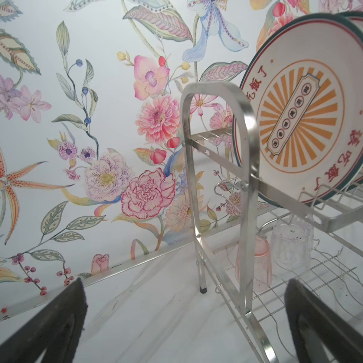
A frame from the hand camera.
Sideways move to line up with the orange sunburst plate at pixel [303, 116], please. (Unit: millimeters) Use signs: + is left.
-141
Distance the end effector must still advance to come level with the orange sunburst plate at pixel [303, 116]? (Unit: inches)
7.0
